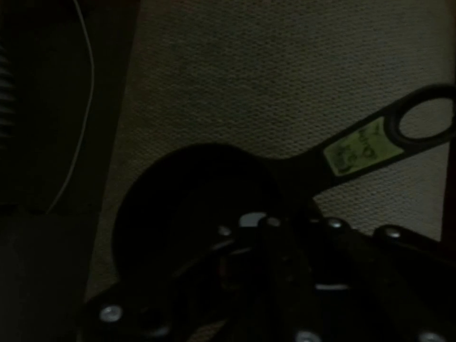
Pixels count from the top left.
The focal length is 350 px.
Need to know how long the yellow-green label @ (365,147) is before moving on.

about 2.5 centimeters

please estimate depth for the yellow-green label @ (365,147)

about 13.7 centimeters

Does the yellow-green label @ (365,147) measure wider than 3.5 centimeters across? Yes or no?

no

